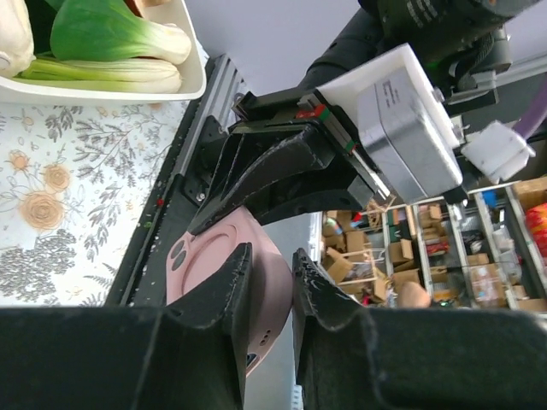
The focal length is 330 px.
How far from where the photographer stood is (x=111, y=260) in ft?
1.328

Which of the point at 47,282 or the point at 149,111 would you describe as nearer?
the point at 47,282

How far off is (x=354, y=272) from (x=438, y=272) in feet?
3.495

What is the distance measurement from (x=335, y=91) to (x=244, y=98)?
0.285 ft

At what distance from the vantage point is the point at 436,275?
12.233ft

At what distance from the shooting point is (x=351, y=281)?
3.200 meters

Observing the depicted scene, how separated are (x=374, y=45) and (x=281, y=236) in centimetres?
64.1

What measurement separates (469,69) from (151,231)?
418mm

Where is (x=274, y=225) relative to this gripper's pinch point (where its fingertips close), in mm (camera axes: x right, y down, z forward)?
(2, 24, 656)

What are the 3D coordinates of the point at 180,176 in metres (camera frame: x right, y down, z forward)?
(-0.153, -0.052, 0.542)

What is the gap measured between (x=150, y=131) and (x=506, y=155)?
0.484 meters

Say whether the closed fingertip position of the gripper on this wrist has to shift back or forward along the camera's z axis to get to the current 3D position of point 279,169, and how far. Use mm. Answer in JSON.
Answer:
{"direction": "forward", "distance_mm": 39}

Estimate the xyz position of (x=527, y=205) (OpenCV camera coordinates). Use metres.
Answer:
(2.757, -0.029, 3.590)

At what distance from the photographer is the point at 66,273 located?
0.353m

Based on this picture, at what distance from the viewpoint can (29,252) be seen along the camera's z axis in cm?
32.6

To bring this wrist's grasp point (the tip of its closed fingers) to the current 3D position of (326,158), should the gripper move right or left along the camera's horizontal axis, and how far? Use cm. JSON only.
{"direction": "right", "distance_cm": 2.8}

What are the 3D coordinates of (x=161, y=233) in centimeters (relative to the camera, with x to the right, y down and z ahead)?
(-16.5, 3.7, 48.4)

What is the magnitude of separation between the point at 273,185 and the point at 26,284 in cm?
27.1

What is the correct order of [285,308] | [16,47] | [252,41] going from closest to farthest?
[285,308]
[16,47]
[252,41]

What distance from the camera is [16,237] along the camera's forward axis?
1.047 feet

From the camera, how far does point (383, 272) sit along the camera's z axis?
3888 mm

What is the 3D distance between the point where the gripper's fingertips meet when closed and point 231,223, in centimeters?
6.0

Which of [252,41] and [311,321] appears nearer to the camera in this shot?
[311,321]

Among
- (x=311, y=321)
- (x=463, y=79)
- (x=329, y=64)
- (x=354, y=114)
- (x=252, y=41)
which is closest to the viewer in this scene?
(x=311, y=321)

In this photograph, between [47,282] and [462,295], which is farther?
[462,295]

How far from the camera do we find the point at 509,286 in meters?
3.367

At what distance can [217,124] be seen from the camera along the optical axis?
2.166ft
